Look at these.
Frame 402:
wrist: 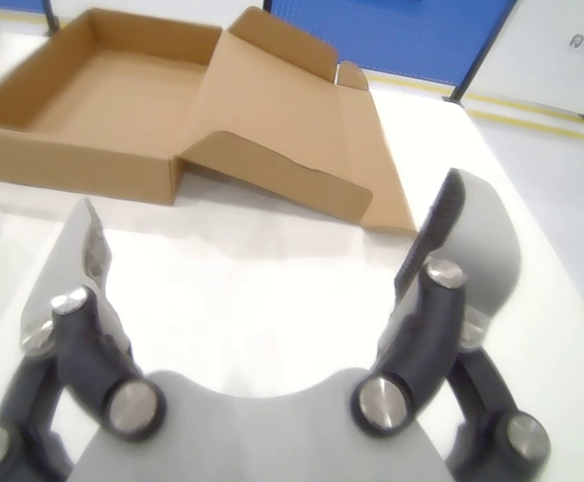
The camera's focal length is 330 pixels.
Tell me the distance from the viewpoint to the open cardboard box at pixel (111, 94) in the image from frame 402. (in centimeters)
42 cm.

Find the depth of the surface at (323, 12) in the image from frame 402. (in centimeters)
195 cm.

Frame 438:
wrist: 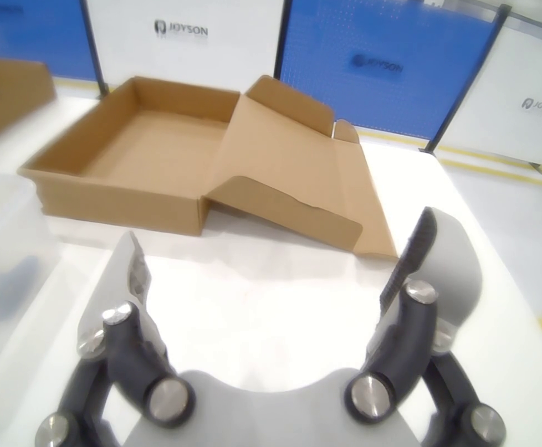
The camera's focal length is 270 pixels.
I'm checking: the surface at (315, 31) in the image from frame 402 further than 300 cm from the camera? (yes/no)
No.

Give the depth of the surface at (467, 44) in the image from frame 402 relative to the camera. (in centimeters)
216 cm.

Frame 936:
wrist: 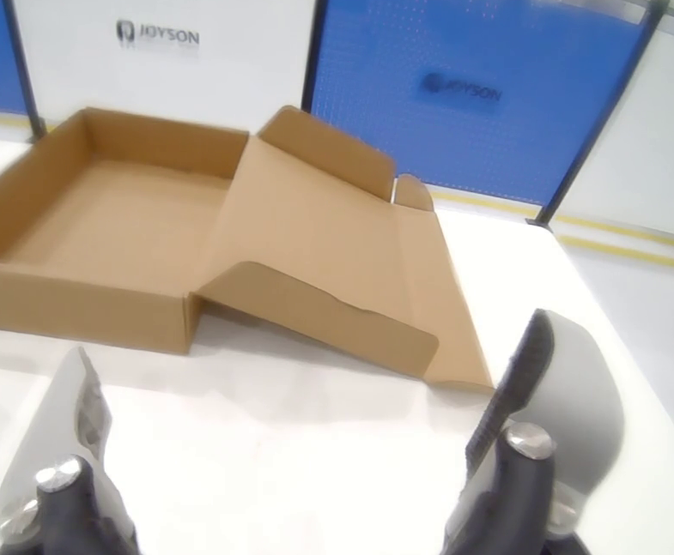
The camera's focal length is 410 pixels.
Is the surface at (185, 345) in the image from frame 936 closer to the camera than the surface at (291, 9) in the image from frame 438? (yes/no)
Yes.

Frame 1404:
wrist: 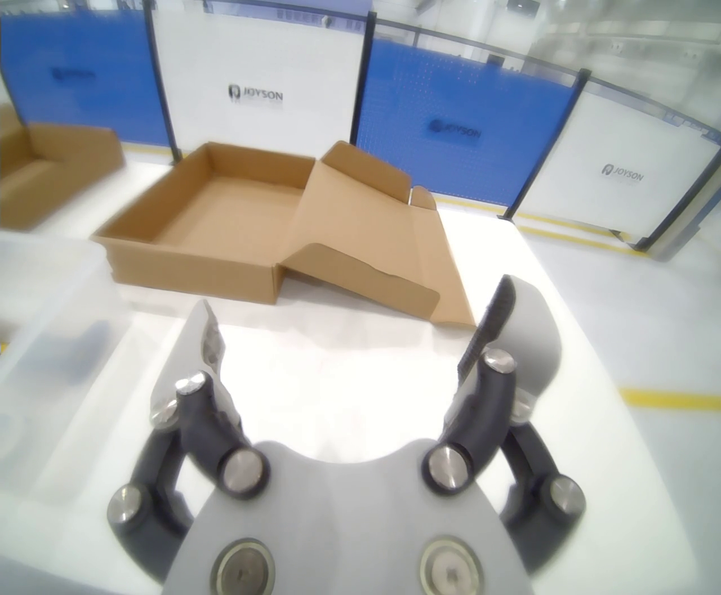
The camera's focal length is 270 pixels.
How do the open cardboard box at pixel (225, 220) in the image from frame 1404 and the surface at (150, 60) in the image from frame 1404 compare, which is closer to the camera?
The open cardboard box at pixel (225, 220) in the image from frame 1404.

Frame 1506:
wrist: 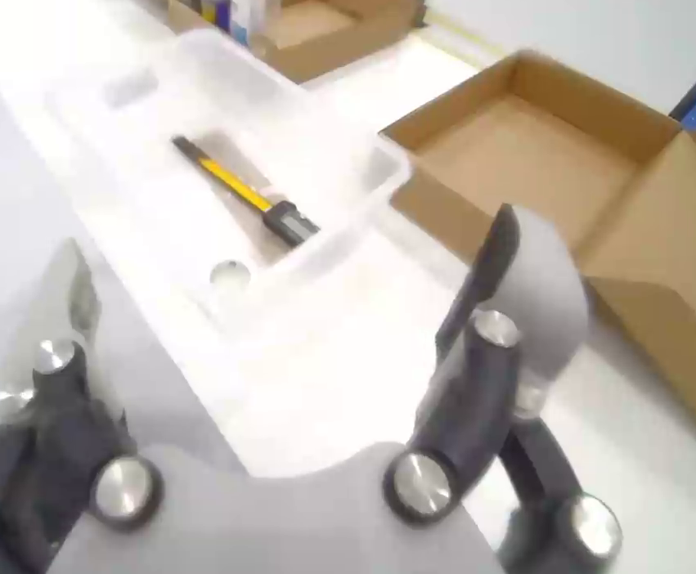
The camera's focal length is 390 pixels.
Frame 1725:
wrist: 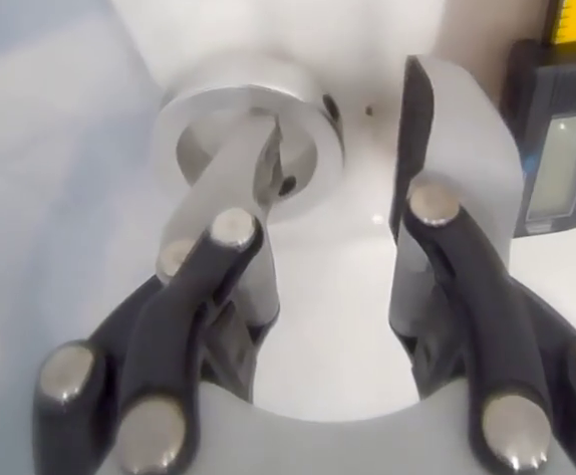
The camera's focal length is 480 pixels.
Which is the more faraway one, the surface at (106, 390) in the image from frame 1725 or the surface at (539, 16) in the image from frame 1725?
The surface at (539, 16) in the image from frame 1725.

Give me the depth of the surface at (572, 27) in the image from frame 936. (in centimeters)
209 cm.

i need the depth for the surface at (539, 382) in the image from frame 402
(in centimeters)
31 cm.

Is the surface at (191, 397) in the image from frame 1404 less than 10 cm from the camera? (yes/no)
Yes.

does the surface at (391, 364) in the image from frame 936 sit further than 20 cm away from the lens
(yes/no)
Yes.

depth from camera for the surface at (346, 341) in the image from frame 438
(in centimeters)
28 cm.

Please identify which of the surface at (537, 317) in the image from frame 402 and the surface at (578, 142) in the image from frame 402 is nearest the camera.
The surface at (537, 317) in the image from frame 402.

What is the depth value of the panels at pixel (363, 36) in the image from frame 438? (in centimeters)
189 cm.

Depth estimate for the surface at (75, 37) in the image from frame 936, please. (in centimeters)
207 cm.

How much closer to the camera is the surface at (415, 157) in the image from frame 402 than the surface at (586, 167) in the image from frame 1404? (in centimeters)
169 cm.

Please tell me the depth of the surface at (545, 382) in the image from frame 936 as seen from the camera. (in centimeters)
8 cm.

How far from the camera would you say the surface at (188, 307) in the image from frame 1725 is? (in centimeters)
8 cm.

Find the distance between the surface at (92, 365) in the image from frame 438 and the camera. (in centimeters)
8 cm.

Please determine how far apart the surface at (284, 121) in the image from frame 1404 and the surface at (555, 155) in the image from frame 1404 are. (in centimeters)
222 cm.

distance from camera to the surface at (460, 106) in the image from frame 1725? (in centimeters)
9 cm.

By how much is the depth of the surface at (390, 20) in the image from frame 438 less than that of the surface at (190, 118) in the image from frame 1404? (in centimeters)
31 cm.

